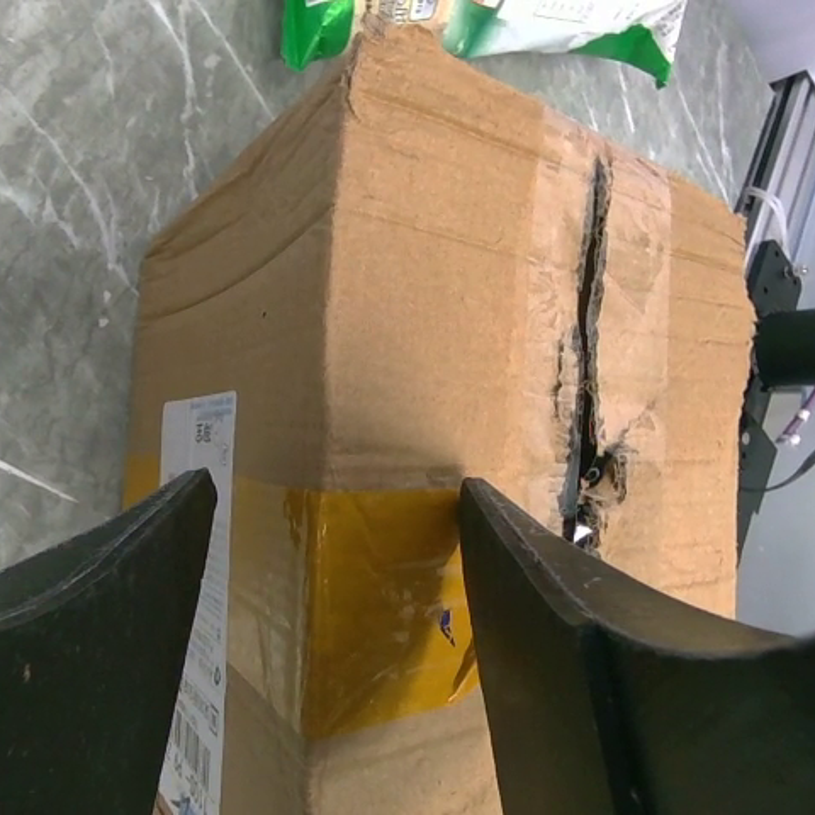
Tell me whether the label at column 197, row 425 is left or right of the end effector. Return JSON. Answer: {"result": "left"}
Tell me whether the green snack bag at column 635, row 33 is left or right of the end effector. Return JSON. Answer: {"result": "right"}
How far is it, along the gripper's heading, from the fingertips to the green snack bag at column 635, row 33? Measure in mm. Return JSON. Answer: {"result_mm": 341}
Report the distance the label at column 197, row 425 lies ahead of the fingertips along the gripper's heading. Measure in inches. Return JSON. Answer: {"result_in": 1.4}
